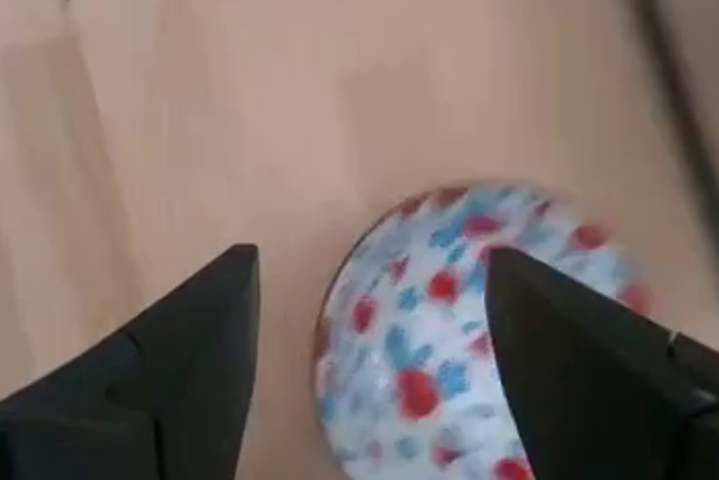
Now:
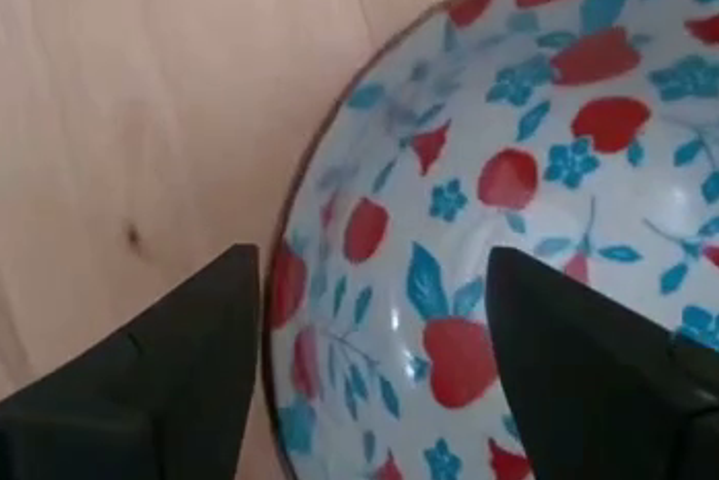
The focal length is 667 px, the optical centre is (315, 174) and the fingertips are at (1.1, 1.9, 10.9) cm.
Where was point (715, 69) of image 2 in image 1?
[544, 232]
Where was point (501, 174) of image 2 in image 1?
[440, 283]
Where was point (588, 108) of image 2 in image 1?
[486, 248]
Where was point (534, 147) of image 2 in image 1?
[457, 269]
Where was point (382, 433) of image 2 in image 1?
[369, 429]
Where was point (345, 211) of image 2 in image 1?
[352, 303]
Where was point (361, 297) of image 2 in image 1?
[361, 352]
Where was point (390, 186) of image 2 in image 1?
[377, 291]
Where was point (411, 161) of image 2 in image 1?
[388, 278]
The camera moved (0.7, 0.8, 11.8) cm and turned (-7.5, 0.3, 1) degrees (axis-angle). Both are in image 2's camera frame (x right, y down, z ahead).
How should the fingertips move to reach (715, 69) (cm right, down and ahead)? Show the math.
Same point in image 1: (544, 232)
Lens distortion: small
Without the rotation = (544, 232) rotated by (7.5, -0.3, -1) degrees = (540, 141)
Disparity in x = 540 − 715 = -175 px
Pixels from centre = 540 − 315 = 225 px
Depth = (focal length × move right − pixels from centre × move ahead) ÷ disparity = (667 × 0.7 − 225 × 11.8) ÷ (-175) = (466.9 − 2655) ÷ (-175) = -2188.1 ÷ (-175) = 12.5 cm
Right of the camera = (x − centre x) × depth ÷ focal length = (715 − 315) × 12.5 ÷ 667 = 7.5 cm
Down from the camera = (y − centre y) × depth ÷ focal length = (69 − 174) × 12.5 ÷ 667 = -2.0 cm
Offset = (right, down, depth) − fingertips = (7.5, -2.0, 12.5) − (1.1, 1.9, 10.9) = (6.4, -3.9, 1.6) cm
Would the fingertips close on that exact spot? no
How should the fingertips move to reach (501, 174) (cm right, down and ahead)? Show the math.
Same point in image 1: (440, 283)
Lens distortion: small
Without the rotation = (440, 283) rotated by (7.5, -0.3, -1) degrees = (436, 193)
Disparity in x = 436 − 501 = -65 px
Pixels from centre = 436 − 315 = 121 px
Depth = (focal length × move right − pixels from centre × move ahead) ÷ disparity = (667 × 0.7 − 121 × 11.8) ÷ (-65) = (466.9 − 1427.8) ÷ (-65) = -960.9 ÷ (-65) = 14.8 cm
Right of the camera = (x − centre x) × depth ÷ focal length = (501 − 315) × 14.8 ÷ 667 = 4.1 cm
Down from the camera = (y − centre y) × depth ÷ focal length = (174 − 174) × 14.8 ÷ 667 = 0.0 cm
Offset = (right, down, depth) − fingertips = (4.1, 0.0, 14.8) − (1.1, 1.9, 10.9) = (3.0, -1.9, 3.9) cm
Would the fingertips close on that exact spot? no
